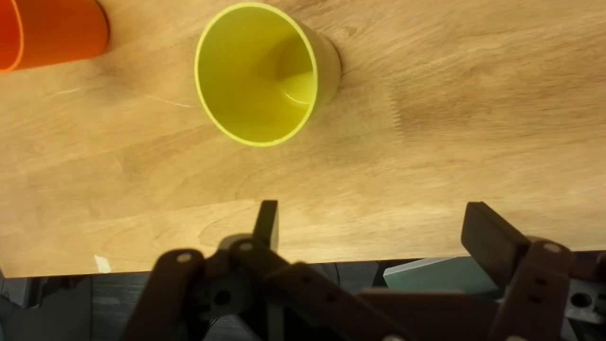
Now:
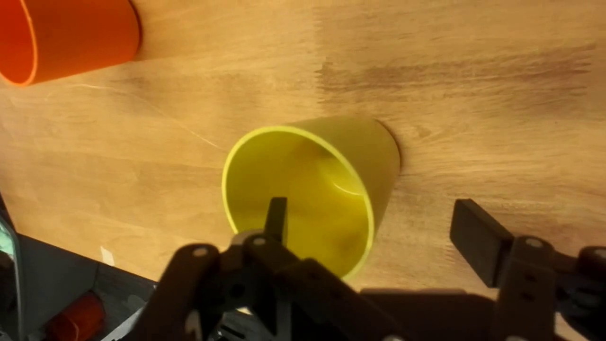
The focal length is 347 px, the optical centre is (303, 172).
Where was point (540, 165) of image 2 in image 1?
[440, 25]
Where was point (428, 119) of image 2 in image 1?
[352, 18]
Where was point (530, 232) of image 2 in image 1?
[451, 85]
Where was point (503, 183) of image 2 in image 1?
[419, 50]
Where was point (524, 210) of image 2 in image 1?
[440, 68]
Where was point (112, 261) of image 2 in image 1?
[108, 267]
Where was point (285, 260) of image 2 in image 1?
on the gripper
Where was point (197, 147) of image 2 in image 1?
[172, 114]
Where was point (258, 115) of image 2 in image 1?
hidden
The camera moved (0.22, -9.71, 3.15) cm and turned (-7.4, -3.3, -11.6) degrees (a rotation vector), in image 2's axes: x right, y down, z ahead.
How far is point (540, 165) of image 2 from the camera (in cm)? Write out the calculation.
In image 1: (440, 25)
Lens distortion: small
Without the rotation = (440, 25) rotated by (7.4, 3.3, 11.6) degrees = (507, 0)
Disparity in y = 0 - 165 = -165 px
Pixels from centre = 0 - 172 = -172 px
Depth = (focal length * move down - pixels from centre * move ahead) / disparity = (347 * (-9.71) - (-172) * 3.15) / (-165) = (-3369.37 - (-541.8)) / (-165) = -2827.57 / (-165) = 17.1 cm
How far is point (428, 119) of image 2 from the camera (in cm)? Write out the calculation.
In image 1: (352, 18)
Lens distortion: small
Without the rotation = (352, 18) rotated by (7.4, 3.3, 11.6) degrees = (414, -25)
Disparity in y = -25 - 119 = -144 px
Pixels from centre = -25 - 172 = -197 px
Depth = (focal length * move down - pixels from centre * move ahead) / disparity = (347 * (-9.71) - (-197) * 3.15) / (-144) = (-3369.37 - (-620.55)) / (-144) = -2748.82 / (-144) = 19.1 cm
